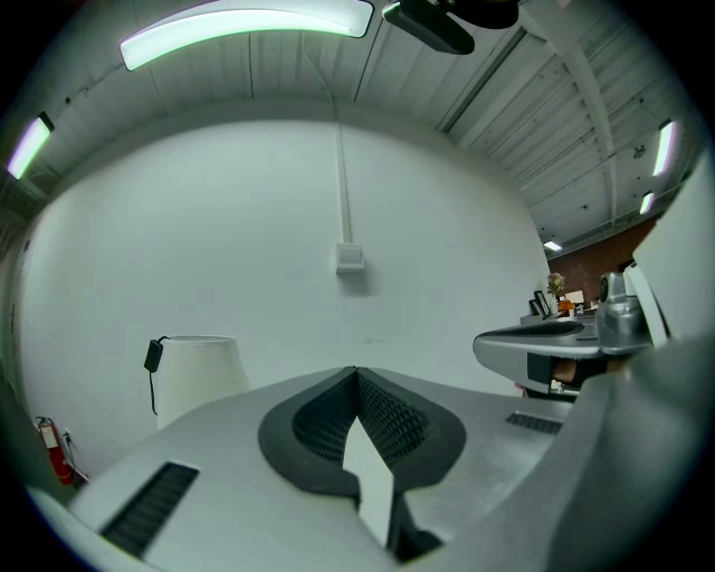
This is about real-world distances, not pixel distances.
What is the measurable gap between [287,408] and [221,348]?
11.53 inches

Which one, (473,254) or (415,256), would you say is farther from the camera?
(473,254)

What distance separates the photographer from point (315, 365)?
449 millimetres

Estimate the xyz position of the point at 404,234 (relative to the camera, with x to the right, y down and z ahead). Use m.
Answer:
(0.182, -0.201, 0.625)

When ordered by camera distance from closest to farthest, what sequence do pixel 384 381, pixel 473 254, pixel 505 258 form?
pixel 384 381, pixel 473 254, pixel 505 258

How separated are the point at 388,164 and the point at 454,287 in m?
0.640

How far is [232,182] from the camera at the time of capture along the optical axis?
489mm

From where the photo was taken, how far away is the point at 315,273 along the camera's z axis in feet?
1.656

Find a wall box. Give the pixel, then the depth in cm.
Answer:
[350,258], 49.7 cm

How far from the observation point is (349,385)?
3.78 inches

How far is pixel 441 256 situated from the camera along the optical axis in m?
0.655

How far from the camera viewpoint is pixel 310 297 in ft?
1.594

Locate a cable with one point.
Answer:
[153,356]

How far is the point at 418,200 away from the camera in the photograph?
0.690 meters

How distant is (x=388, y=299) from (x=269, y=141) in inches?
33.58

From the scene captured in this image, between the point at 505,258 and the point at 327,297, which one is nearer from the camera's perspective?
the point at 327,297

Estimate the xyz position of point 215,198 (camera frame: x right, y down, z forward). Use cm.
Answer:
(-51.6, -31.8, 46.1)

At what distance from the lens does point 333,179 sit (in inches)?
23.47

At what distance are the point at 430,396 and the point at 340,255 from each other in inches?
17.90
